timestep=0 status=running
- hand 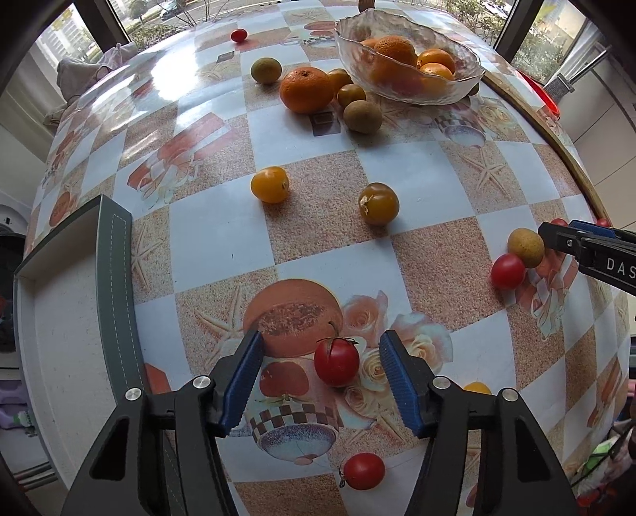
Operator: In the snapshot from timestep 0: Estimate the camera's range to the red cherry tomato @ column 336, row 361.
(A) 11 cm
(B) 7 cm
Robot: A
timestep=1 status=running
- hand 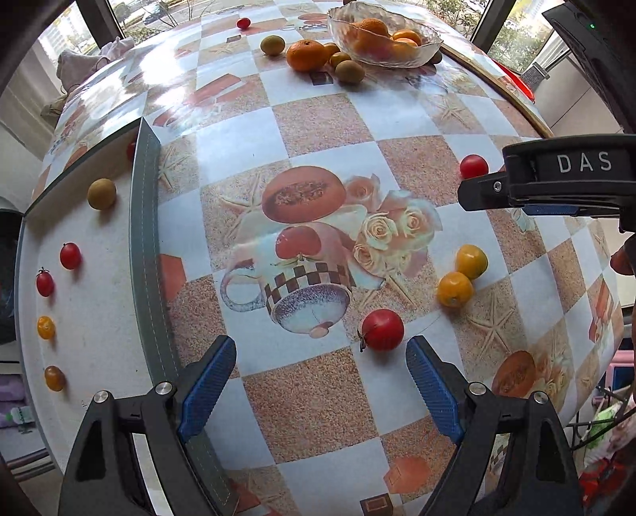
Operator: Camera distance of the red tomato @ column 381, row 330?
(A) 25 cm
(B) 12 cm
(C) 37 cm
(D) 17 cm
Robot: B
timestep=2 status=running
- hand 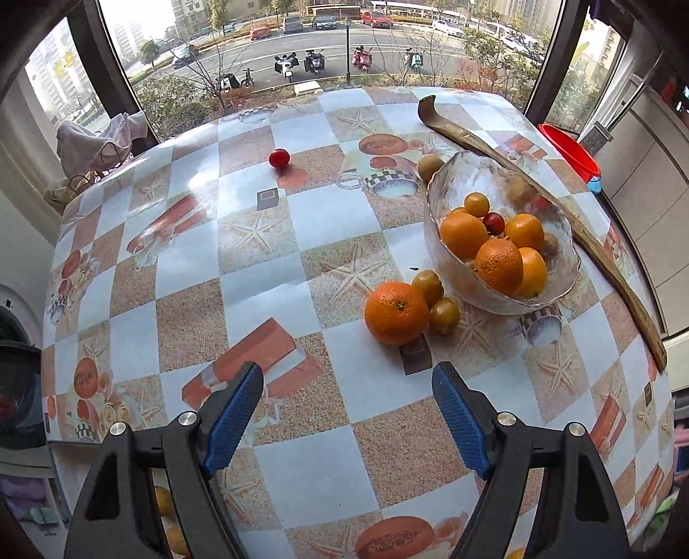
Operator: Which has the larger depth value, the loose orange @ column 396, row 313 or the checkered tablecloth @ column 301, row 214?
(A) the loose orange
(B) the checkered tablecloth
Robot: B
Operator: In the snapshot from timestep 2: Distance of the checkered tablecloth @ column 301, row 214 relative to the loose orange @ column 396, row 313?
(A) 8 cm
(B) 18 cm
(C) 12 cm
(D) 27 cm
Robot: C
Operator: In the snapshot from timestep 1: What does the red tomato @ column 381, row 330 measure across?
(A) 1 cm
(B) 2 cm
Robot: B
